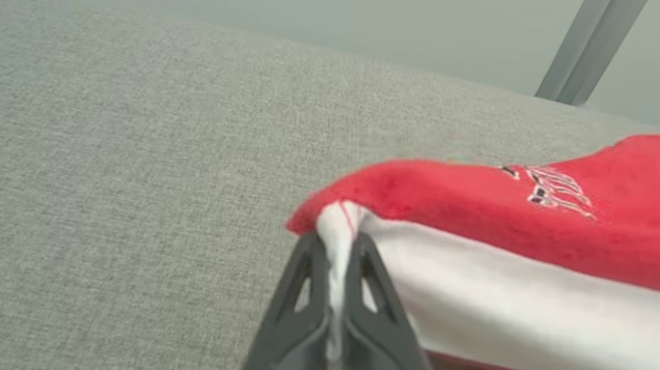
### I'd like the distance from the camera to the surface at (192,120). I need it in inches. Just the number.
9.6

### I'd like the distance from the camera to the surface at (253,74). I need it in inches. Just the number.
11.7

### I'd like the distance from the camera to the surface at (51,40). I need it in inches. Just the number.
11.3

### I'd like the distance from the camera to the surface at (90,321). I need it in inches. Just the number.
5.9

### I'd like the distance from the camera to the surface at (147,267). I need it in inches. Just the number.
6.7

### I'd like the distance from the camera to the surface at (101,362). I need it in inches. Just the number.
5.6

